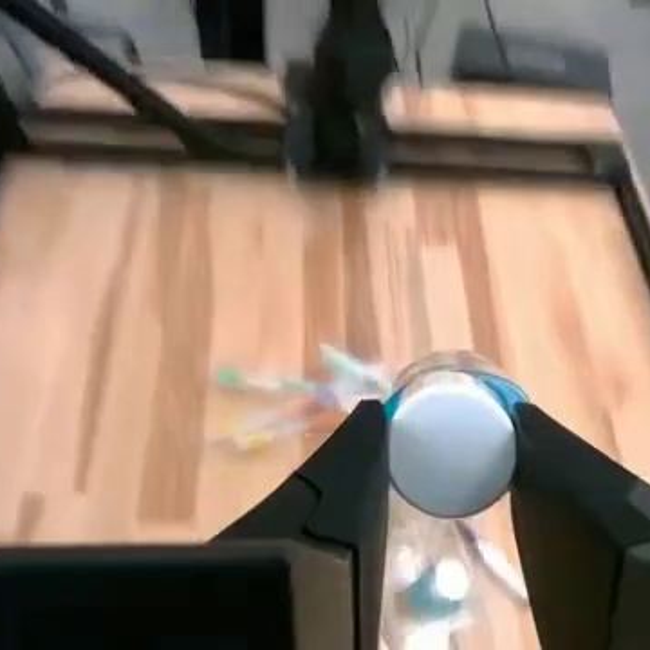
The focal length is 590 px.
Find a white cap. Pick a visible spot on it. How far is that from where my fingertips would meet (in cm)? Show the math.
Where the fingertips would meet: pixel (449, 427), depth ≈ 10.9 cm
White cap: pixel (450, 430), depth ≈ 9.5 cm
Ahead = object depth − fingertip depth = 9.5 − 10.9 = -1.4 cm
Right of the fingertips ≈ -0.1 cm
Down from the fingertips ≈ -0.2 cm
Total distance = √(ahead² + right² + down²) = √((-1.4)² + (-0.1)² + (-0.2)²) = 1.4 cm
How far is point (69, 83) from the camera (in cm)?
70.6
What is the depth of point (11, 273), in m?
0.574
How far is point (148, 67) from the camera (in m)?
0.755
